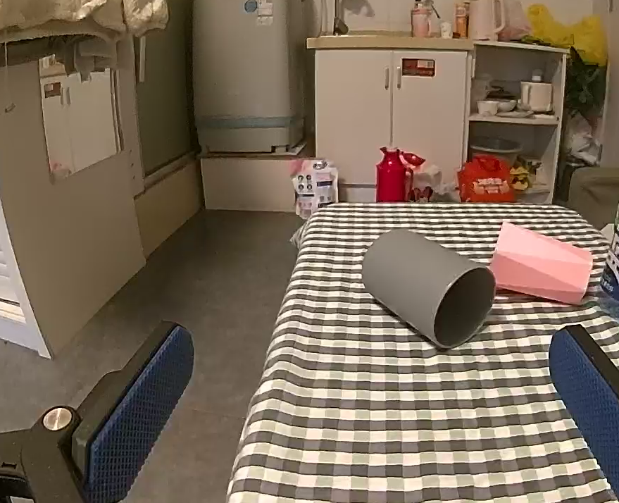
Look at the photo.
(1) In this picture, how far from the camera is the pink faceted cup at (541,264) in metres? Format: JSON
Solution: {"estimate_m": 0.35}
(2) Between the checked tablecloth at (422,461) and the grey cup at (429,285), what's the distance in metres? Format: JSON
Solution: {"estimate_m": 0.13}
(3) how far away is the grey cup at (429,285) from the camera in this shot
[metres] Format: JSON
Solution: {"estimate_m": 0.31}
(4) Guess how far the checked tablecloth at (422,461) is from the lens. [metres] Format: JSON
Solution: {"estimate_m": 0.23}
